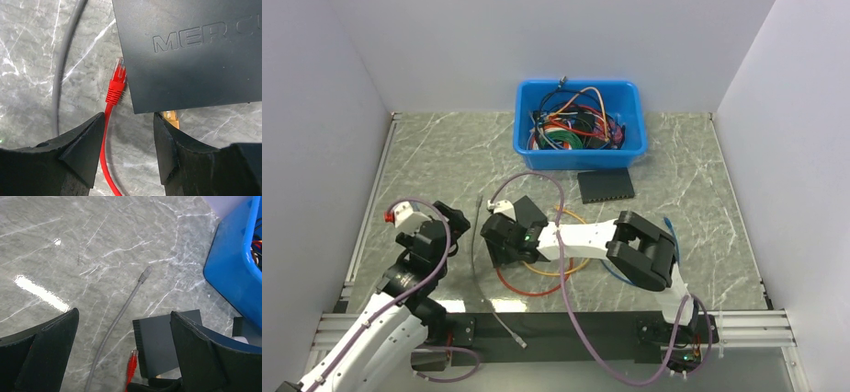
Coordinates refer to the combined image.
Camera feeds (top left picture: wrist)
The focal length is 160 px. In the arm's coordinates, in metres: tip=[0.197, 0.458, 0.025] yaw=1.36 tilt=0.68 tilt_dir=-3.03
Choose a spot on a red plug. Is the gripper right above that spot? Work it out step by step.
Red plug: pixel (117, 84)
Spot straight below the gripper: (131, 113)
Gap right in the image: about -0.011 m
Gap up in the image: about 0.030 m
Image right, in the arm's axes = (cos(yaw), sin(yaw)) = (cos(1.36), sin(1.36)) = (0.209, 0.978)
Image up, in the arm's axes = (-sin(yaw), cos(yaw)) = (-0.978, 0.209)
Move = gap right * image right + gap up * image up = -0.011 * (0.209, 0.978) + 0.030 * (-0.978, 0.209) = (-0.032, -0.004) m
Target = tip + move = (0.197, 0.458) + (-0.032, -0.004) = (0.165, 0.454) m
Length of the move = sqrt((-0.032)^2 + (-0.004)^2) = 0.032 m
Lined up (within 0.02 m)? 0.032 >= 0.02, so no
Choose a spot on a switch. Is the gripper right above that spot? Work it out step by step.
Switch: pixel (192, 53)
Spot straight below the gripper: (131, 113)
Gap right in the image: about 0.051 m
Gap up in the image: about 0.056 m
Image right, in the arm's axes = (cos(yaw), sin(yaw)) = (cos(1.36), sin(1.36)) = (0.209, 0.978)
Image up, in the arm's axes = (-sin(yaw), cos(yaw)) = (-0.978, 0.209)
Move = gap right * image right + gap up * image up = 0.051 * (0.209, 0.978) + 0.056 * (-0.978, 0.209) = (-0.044, 0.062) m
Target = tip + move = (0.197, 0.458) + (-0.044, 0.062) = (0.153, 0.520) m
Length of the move = sqrt((-0.044)^2 + 0.062^2) = 0.076 m
Lined up (within 0.02 m)? 0.076 >= 0.02, so no
